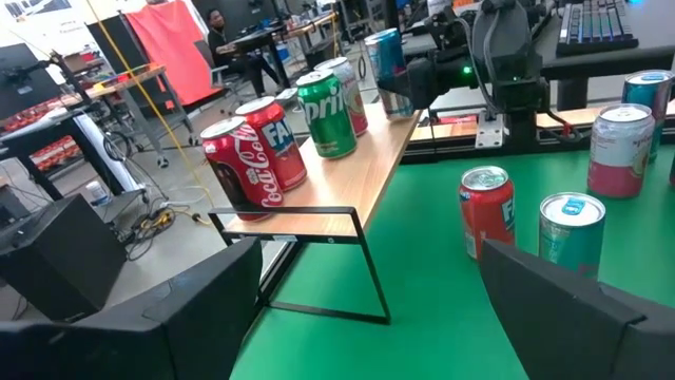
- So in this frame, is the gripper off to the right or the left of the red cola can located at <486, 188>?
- Left
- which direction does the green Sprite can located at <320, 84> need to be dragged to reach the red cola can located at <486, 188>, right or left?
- Right
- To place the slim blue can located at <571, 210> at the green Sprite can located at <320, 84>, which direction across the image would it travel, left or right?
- Left
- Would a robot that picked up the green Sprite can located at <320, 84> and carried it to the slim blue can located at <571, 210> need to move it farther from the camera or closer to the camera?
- Closer
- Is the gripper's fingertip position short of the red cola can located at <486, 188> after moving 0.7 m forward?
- No
